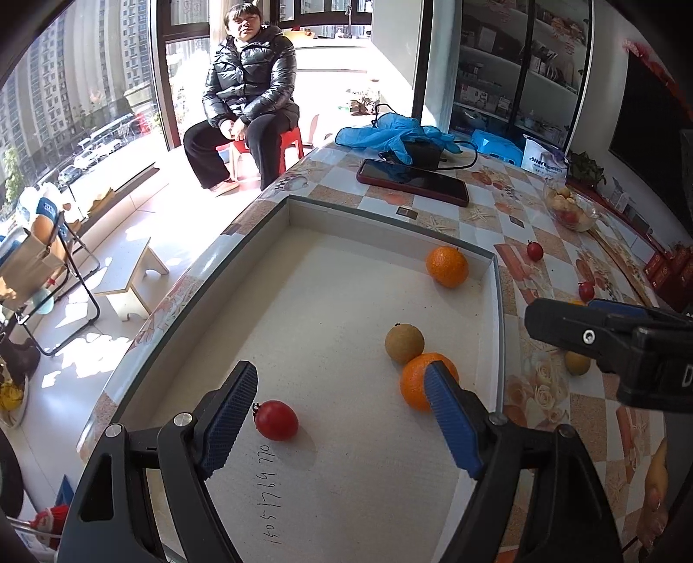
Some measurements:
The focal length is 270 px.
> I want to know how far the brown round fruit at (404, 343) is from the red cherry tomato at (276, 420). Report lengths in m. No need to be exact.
about 0.09 m
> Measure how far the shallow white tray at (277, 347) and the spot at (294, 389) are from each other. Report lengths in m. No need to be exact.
about 0.03 m
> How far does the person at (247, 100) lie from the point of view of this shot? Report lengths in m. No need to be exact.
about 0.96 m
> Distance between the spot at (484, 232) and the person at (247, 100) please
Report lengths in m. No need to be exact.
about 1.26 m
